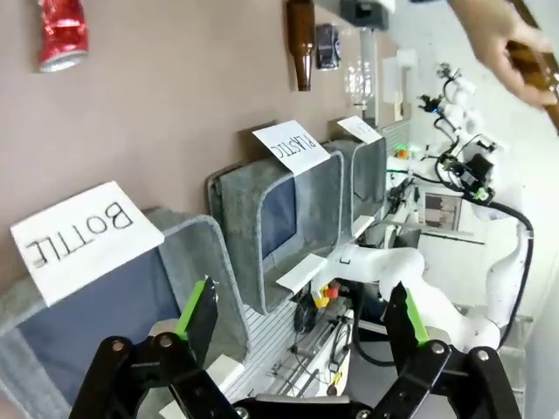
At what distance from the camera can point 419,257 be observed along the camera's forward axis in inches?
34.61

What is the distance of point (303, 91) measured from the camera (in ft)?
1.971

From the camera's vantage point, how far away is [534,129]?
7.629ft

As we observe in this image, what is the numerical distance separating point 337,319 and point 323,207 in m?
0.745

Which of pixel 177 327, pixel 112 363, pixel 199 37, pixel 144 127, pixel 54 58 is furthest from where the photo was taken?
pixel 199 37

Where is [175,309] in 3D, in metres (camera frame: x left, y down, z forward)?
(0.150, 0.138, 0.428)

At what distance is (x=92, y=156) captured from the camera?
0.297 metres

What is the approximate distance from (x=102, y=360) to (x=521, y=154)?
3.502 metres

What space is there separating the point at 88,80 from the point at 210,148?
20.8cm

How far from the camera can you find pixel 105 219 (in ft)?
0.907

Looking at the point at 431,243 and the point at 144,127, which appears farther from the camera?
the point at 431,243

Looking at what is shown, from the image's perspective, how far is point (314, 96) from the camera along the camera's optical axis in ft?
2.244

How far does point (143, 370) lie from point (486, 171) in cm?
78.2

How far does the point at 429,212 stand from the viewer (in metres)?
2.697

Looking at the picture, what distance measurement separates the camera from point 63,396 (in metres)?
0.269

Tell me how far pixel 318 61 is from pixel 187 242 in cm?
52.2

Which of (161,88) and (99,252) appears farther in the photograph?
(161,88)

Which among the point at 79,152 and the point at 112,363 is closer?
the point at 112,363

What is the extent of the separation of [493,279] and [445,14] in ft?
9.677

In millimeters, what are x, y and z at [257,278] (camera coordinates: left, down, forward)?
(32, 91, 446)

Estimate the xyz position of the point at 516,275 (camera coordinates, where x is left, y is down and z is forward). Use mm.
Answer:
(-645, 167, 680)

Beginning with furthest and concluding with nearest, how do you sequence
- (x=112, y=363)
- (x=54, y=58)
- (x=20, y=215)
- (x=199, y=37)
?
(x=199, y=37), (x=20, y=215), (x=54, y=58), (x=112, y=363)

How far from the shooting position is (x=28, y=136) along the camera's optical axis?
0.230m
